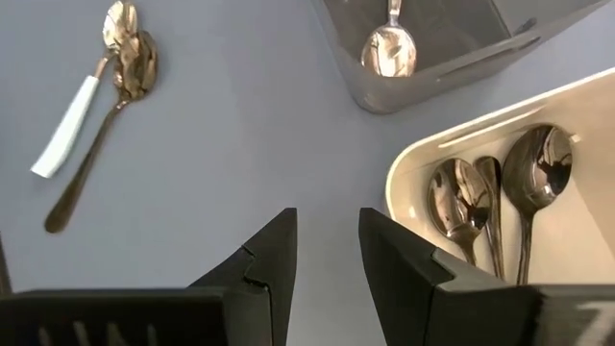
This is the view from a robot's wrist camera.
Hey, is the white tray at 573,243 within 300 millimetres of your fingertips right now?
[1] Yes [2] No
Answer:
1
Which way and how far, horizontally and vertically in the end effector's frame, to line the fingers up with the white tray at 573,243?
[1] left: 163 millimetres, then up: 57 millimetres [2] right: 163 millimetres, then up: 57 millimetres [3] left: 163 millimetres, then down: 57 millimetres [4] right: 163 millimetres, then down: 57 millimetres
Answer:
4
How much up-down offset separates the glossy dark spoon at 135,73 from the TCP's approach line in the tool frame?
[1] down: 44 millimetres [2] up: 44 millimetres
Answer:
2
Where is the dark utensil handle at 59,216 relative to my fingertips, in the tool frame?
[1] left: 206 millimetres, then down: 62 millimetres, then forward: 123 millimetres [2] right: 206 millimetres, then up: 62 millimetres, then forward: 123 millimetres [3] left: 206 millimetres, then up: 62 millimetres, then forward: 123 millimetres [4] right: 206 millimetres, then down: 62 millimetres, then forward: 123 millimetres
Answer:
1
